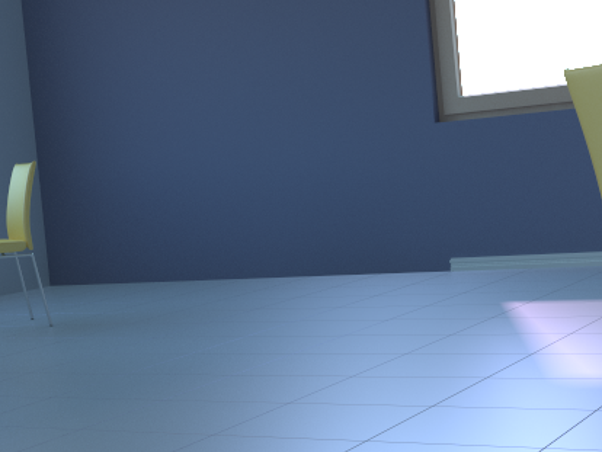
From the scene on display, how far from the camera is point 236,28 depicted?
6.68 metres

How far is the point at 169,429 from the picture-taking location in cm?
304

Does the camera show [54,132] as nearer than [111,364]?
No

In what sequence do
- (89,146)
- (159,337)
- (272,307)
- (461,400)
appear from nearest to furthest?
(461,400) → (159,337) → (272,307) → (89,146)

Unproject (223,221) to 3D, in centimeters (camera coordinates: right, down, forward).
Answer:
(-41, -2, 682)

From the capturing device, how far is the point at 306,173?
655cm

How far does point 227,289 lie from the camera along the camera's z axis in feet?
20.6

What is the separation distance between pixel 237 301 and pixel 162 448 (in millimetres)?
2877

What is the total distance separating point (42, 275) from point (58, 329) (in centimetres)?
219

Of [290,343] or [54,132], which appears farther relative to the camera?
[54,132]

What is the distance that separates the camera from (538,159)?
5961 millimetres

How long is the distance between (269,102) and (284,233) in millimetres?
676

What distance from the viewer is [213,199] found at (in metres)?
6.84

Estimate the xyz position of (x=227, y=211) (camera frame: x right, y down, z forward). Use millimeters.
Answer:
(-390, -77, 6804)

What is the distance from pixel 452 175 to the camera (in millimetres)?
6173

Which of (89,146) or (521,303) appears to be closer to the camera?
(521,303)

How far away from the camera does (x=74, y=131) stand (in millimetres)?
7251

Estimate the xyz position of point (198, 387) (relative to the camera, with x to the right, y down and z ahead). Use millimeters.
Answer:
(-287, 450, 3585)

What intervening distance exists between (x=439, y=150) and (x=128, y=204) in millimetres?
1876

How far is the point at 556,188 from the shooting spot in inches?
234

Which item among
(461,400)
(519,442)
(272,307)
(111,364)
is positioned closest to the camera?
(519,442)

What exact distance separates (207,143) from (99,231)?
35.1 inches

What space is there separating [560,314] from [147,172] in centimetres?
319
